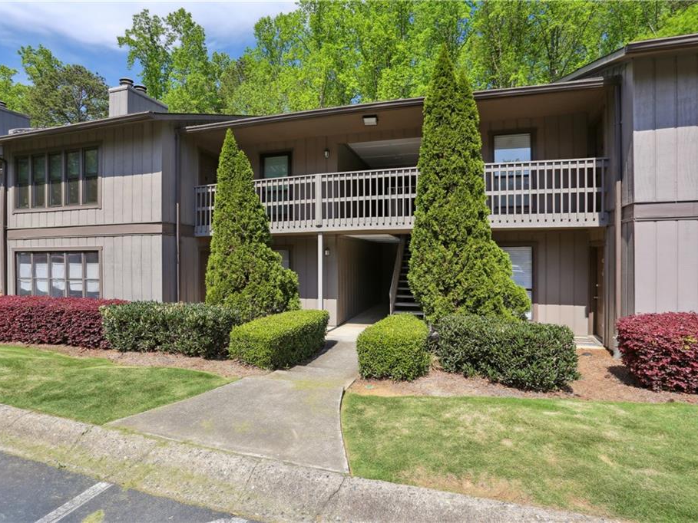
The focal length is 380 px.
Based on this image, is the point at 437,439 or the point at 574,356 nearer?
the point at 437,439

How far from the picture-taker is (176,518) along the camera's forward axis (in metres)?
2.97

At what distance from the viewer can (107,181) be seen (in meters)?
10.4

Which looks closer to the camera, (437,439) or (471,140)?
(437,439)

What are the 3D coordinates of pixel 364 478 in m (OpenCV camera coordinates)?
(0.13, 1.86, 3.23)

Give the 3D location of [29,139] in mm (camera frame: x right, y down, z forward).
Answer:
(-9628, -3666, 11129)

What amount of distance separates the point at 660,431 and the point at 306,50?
25.4 m

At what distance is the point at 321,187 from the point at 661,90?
7.15 metres

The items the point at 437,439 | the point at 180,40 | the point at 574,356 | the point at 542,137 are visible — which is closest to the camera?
the point at 437,439

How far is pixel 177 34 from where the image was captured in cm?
2734

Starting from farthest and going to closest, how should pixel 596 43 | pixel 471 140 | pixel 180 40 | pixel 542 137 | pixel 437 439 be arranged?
1. pixel 180 40
2. pixel 596 43
3. pixel 542 137
4. pixel 471 140
5. pixel 437 439

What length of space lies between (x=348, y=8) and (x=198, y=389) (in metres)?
22.7

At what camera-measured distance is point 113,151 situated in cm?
1036

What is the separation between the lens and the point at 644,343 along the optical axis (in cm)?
565

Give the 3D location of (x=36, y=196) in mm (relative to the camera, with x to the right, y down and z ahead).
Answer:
(-9510, -1973, 11242)

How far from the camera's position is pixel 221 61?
94.0ft

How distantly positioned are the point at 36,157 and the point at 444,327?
1287 cm

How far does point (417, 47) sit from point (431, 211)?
53.2 ft

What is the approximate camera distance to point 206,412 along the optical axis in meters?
4.60

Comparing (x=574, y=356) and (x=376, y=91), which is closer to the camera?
(x=574, y=356)

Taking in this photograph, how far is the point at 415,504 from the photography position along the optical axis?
9.75 feet

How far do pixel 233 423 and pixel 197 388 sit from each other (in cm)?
156

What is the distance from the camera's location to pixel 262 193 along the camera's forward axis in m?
11.1
